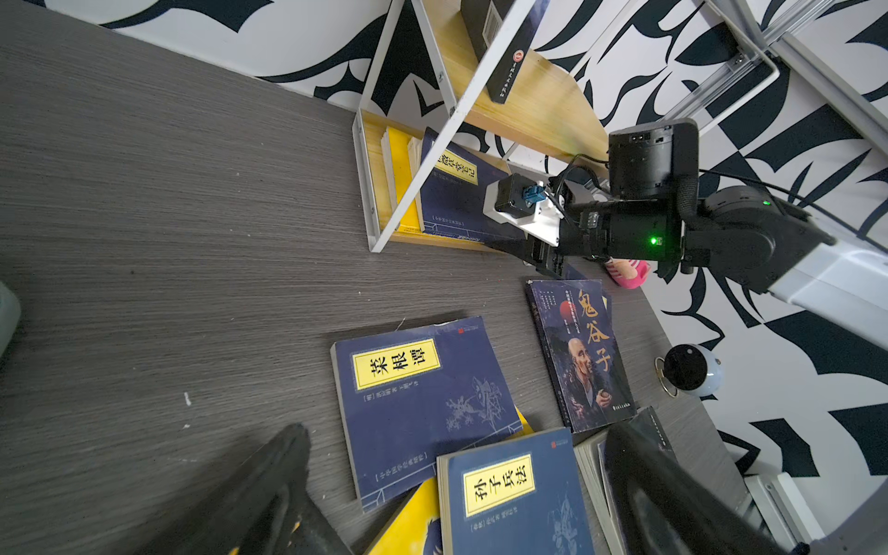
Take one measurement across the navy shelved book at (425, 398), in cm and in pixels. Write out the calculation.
Real size: about 18.3 cm
Edges: (344, 429), (501, 371)
Size in the image = sqrt((501 - 344)^2 + (429 - 371)^2) = 167 px
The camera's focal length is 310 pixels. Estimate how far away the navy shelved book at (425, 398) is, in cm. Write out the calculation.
Depth = focal length * real size / size in the image = 310 * 18.3 / 167 = 34.0 cm
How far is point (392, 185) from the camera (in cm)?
38.5
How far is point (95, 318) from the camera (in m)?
0.225
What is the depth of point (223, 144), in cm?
34.2
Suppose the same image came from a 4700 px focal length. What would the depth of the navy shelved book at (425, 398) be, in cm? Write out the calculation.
Depth = focal length * real size / size in the image = 4700 * 18.3 / 167 = 515.0 cm
